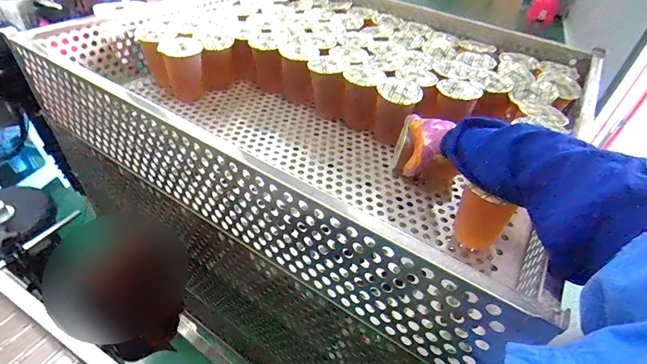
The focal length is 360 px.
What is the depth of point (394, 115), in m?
0.701
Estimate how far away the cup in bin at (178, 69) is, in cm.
80.3
